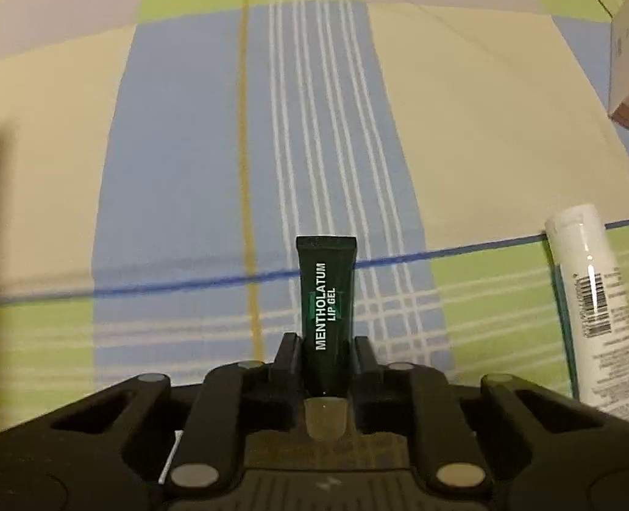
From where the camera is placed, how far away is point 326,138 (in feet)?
0.713

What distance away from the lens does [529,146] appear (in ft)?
0.732

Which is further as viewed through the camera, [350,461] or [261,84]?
[261,84]

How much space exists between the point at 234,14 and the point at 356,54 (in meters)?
0.083

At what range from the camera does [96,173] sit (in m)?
0.205

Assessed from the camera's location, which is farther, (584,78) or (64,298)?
(584,78)

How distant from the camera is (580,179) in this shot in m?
0.216

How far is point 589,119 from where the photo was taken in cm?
23.5

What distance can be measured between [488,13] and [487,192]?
156 millimetres

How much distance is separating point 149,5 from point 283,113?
14.0cm

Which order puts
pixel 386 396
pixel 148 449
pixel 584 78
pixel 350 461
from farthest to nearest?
1. pixel 584 78
2. pixel 350 461
3. pixel 386 396
4. pixel 148 449

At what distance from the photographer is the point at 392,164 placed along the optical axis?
0.699ft

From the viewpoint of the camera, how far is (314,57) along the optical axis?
0.240m

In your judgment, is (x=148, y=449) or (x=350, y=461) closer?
(x=148, y=449)

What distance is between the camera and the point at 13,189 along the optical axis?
20.0 centimetres

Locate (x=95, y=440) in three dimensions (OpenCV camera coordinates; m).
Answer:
(-0.037, 0.032, 0.067)

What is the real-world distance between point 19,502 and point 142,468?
1.07 inches

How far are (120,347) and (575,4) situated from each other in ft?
1.314

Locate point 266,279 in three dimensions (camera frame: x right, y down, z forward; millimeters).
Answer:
(-20, 10, 188)

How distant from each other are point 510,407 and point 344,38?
0.233 metres

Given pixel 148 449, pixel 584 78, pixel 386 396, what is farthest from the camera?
pixel 584 78

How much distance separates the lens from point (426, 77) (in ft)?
0.782

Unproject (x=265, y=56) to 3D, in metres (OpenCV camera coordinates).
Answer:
(-0.028, -0.112, 0.239)
